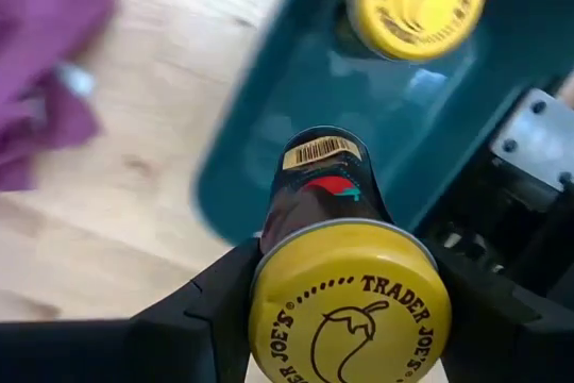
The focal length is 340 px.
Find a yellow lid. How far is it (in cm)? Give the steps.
Pixel: (349, 318)
Opposite edges: (253, 302), (449, 302)
Apparent size = 449 − 253 = 196 px
Physical size ≈ 4.3 cm
Distance from the camera = focal length × physical size ÷ apparent size = 340 × 4.3 ÷ 196 = 7.5 cm
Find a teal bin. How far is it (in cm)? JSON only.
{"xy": [422, 110], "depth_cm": 25.4}
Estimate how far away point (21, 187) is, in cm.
25.8
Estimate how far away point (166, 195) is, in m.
0.275
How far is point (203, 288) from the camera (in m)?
0.070
